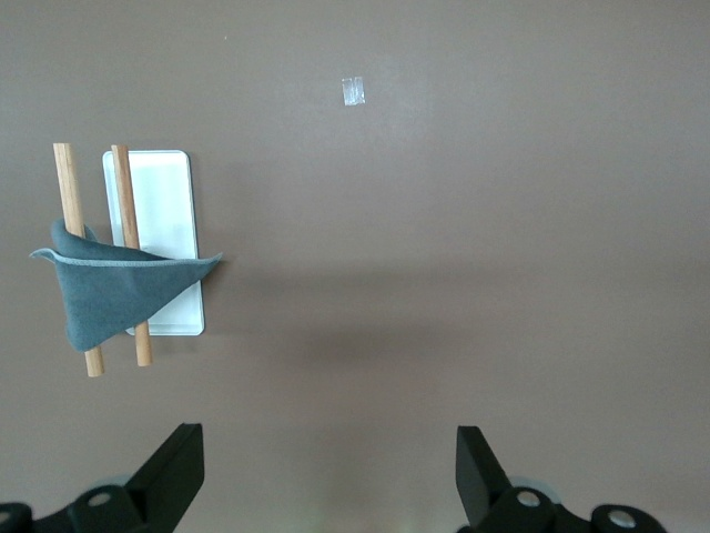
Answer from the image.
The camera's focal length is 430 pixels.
The cloth @ (110, 289): does the gripper go up or down in its camera picture to point straight at it? Format: JSON
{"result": "up"}
From the fingertips, how would one move along the gripper's axes to arrive at the sticks @ (69, 183)? I need it in inches. Roughly is fine. Format: JSON Count right and down and forward as positive.
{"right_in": -11, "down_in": -5, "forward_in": 10}
Camera view: the cloth @ (110, 289) left or right of the gripper? Format: JSON
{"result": "left"}
How much reach is still needed along the approach axis to get level with the cloth @ (110, 289)? I need it in inches. Roughly is fine. Format: JSON
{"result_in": 11}
